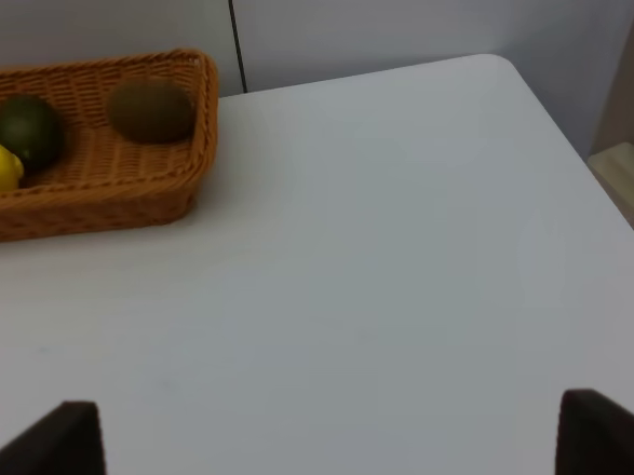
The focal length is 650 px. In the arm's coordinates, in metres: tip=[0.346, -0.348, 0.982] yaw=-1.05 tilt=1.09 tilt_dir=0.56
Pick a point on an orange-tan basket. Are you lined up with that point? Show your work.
Orange-tan basket: at (82, 205)
Going straight down, the gripper lands: below the picture
Gap right in the picture ≈ -0.191 m
Gap up in the picture ≈ 0.304 m
Picture right, in the arm's axes = (cos(yaw), sin(yaw)) = (cos(-1.05), sin(-1.05)) = (0.498, -0.867)
Picture up, in the arm's axes = (-sin(yaw), cos(yaw)) = (0.867, 0.498)
Move = gap right × picture right + gap up × picture up = -0.191 × (0.498, -0.867) + 0.304 × (0.867, 0.498) = (0.168, 0.317) m
New position = tip + move = (0.346, -0.348) + (0.168, 0.317) = (0.514, -0.031) m
Distance to move = √(0.168² + 0.317²) = 0.359 m
Lined up (within 0.02 m)? 0.359 ≥ 0.02, so no
